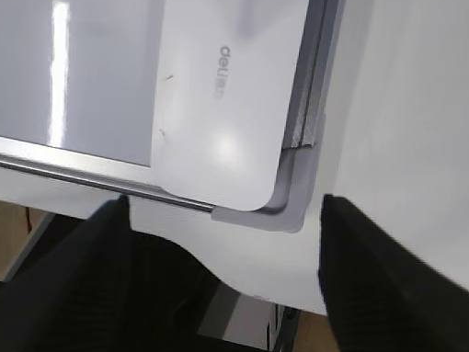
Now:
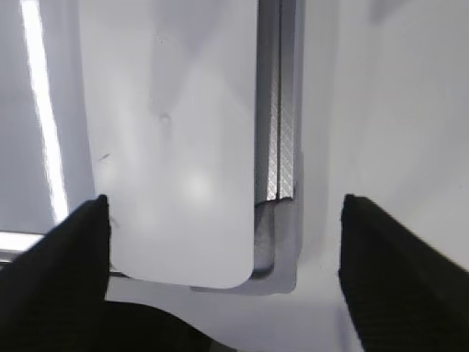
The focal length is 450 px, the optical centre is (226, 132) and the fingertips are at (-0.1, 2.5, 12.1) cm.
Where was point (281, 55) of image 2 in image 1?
[322, 30]
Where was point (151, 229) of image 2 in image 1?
[191, 152]
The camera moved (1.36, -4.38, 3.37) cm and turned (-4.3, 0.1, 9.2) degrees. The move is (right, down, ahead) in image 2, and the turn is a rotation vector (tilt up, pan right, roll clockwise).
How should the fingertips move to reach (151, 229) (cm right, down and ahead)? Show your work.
Same point in image 1: (191, 152)
Lens distortion: small
With the camera's turn undone = (191, 152) rotated by (4.3, -0.1, -9.2) degrees = (191, 124)
Parallax in y = 124 - 229 = -105 px
Pixels from centre = 124 - 132 = -8 px
Depth = (focal length · move down - pixels from centre · move ahead) / parallax = (450 · (-4.38) - (-8) · 3.37) / (-105) = (-1971 - (-26.96)) / (-105) = -1944.04 / (-105) = 18.5 cm
Right of the camera = (x - centre x) · depth / focal length = (151 - 226) · 18.5 / 450 = -3.1 cm
Down from the camera = (y - centre y) · depth / focal length = (229 - 132) · 18.5 / 450 = 4.0 cm
From the fingertips = (right, down, depth) - fingertips = (-3.1, 4.0, 18.5) - (-0.1, 2.5, 12.1) = (-3.0, 1.5, 6.4) cm
Would closing now pinch that exact spot? no
